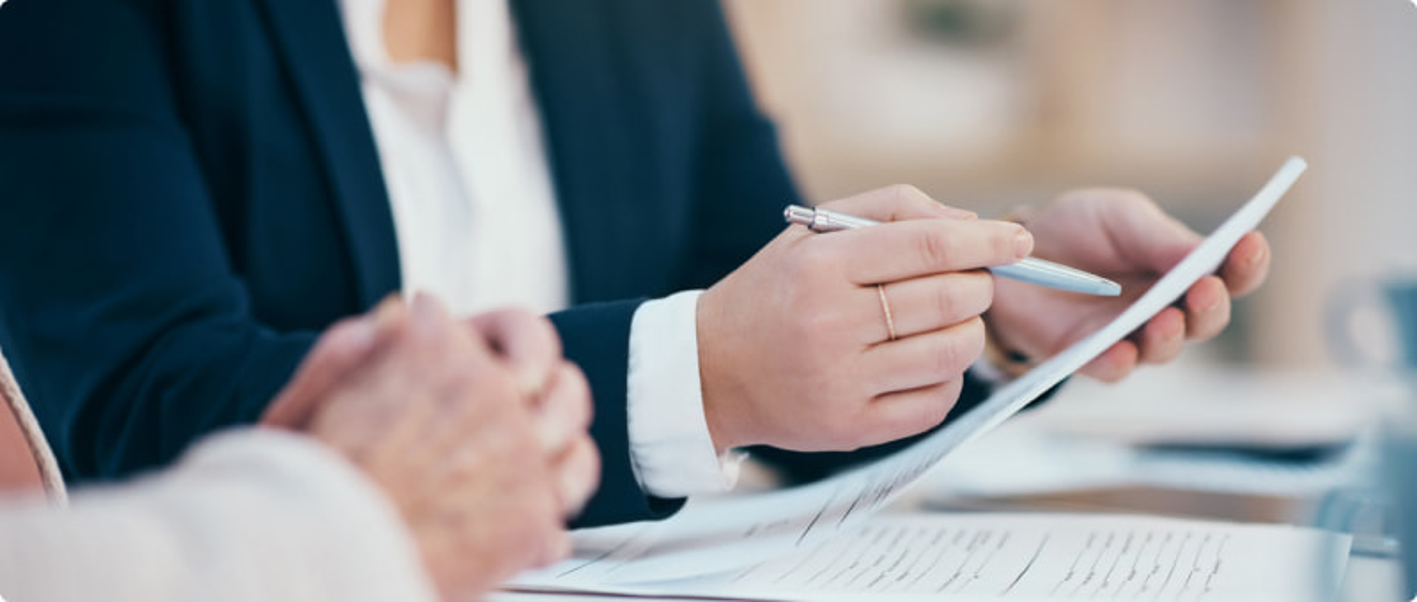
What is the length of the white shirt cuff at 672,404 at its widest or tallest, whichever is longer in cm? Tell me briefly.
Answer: The span of the white shirt cuff at 672,404 along its longest direction is 7.5cm.
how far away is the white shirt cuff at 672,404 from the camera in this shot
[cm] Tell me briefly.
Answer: The camera sees the white shirt cuff at 672,404 at a depth of 59.2cm.
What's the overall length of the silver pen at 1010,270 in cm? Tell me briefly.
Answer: The physical length of the silver pen at 1010,270 comes to roughly 13.1cm.
